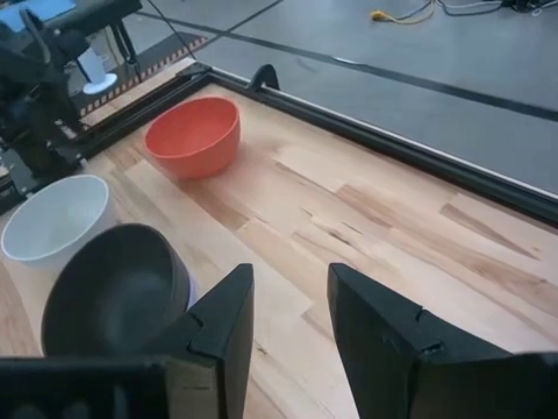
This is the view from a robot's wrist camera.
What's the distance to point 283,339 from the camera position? 37.7 cm or so.
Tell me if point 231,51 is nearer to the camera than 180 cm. nope
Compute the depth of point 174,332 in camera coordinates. About 6.5 cm from the camera.
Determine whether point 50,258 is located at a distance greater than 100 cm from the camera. nope
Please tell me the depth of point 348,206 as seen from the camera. Maybe 48.1 cm.
